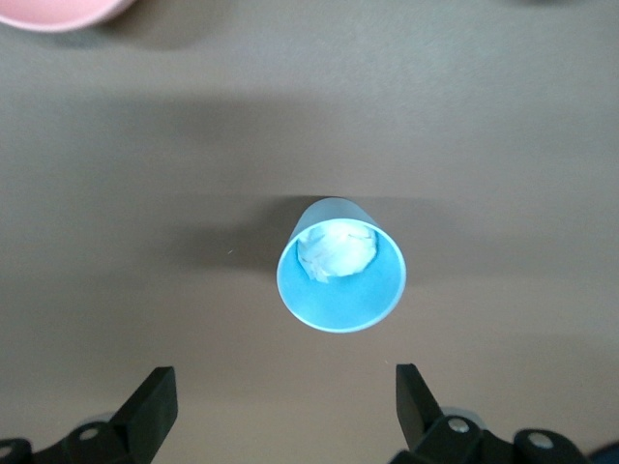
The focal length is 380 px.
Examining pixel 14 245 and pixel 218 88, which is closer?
pixel 218 88

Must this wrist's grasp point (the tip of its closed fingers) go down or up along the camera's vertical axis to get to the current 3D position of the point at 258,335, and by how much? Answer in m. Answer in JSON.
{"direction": "down", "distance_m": 0.032}

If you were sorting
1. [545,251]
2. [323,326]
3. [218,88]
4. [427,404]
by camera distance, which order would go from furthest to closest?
[545,251] → [218,88] → [323,326] → [427,404]

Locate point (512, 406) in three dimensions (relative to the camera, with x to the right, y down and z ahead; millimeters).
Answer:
(197, 170, 364)

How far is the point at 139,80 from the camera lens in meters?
0.255

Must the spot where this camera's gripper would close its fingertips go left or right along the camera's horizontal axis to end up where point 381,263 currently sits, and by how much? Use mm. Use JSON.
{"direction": "right", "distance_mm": 58}

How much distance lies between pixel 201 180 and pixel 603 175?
0.301 m

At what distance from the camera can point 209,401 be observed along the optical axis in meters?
0.363

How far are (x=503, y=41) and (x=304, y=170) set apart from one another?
15.8cm

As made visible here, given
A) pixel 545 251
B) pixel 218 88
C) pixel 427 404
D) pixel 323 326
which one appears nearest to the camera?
pixel 427 404

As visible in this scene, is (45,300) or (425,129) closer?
(425,129)

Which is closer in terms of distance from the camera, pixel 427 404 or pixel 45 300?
pixel 427 404

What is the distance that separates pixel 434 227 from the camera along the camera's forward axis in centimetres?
29.4

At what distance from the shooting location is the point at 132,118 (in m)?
0.265

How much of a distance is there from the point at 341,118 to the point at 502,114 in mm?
113

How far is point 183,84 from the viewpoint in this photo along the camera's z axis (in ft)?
0.841

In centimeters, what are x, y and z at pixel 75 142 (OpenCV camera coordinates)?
(-17.3, -6.7, 27.1)

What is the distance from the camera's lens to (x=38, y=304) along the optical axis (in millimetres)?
323

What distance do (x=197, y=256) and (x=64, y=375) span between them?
18.9 centimetres

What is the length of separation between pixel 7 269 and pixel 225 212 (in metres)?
0.195

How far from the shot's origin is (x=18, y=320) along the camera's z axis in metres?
0.329

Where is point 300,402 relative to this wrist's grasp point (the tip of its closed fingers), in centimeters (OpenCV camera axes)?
(-0.1, 10.5, 19.9)

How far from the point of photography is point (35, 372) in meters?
0.351

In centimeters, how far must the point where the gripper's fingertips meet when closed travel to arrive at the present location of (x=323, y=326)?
7.4

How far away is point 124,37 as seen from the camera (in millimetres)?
246

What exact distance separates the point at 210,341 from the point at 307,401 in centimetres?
11.2

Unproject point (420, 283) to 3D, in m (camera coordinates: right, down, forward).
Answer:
(0.091, 0.042, 0.313)
